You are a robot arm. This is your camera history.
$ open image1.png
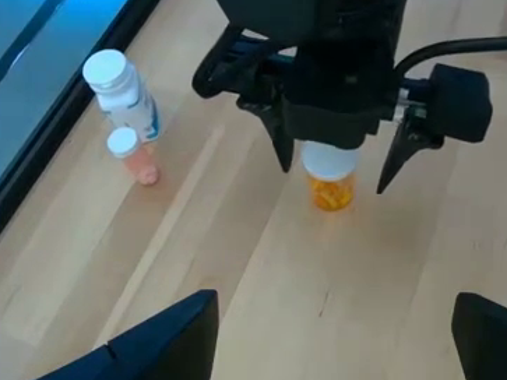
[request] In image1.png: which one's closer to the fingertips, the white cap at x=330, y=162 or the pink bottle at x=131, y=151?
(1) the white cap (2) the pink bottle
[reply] (1)
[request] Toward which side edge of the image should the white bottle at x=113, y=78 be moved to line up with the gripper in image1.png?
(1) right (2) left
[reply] (1)
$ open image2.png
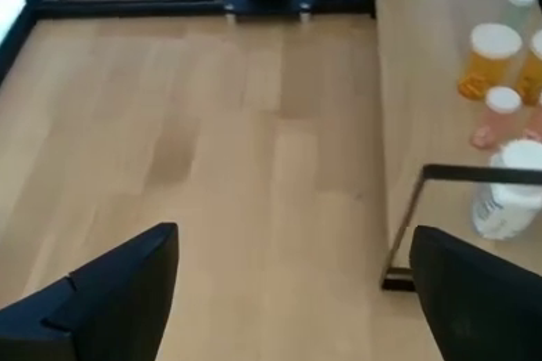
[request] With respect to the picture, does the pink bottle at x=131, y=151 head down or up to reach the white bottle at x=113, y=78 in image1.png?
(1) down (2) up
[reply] (2)
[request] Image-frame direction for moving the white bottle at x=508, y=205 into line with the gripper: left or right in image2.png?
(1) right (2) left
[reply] (2)
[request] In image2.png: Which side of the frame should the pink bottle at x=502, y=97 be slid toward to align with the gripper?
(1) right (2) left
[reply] (2)
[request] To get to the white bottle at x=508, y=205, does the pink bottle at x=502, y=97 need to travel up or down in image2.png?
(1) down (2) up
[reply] (1)
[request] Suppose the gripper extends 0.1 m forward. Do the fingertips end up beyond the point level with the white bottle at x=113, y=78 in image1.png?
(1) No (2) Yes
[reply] (1)
